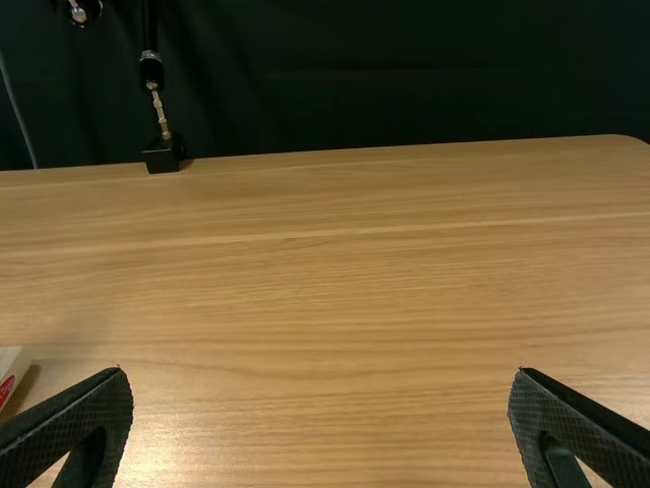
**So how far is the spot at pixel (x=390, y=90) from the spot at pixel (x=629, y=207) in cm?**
About 38.9 cm

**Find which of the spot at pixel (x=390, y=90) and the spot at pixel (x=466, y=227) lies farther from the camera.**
The spot at pixel (x=390, y=90)

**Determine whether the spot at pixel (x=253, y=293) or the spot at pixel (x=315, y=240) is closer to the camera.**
The spot at pixel (x=253, y=293)

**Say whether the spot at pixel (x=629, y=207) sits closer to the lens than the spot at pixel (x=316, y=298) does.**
No

